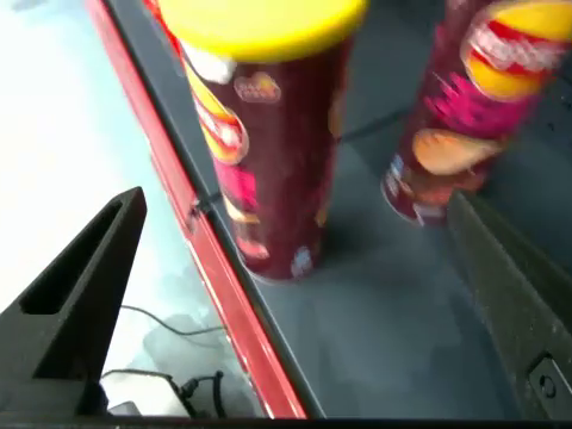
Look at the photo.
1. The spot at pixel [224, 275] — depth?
About 306mm
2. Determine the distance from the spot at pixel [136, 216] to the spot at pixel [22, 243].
About 1439mm
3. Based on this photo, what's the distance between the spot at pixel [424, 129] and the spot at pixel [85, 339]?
About 216mm
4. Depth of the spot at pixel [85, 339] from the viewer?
About 81mm
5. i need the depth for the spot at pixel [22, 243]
About 1273mm
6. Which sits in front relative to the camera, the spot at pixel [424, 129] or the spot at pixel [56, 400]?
The spot at pixel [56, 400]
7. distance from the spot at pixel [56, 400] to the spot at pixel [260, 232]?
About 155mm
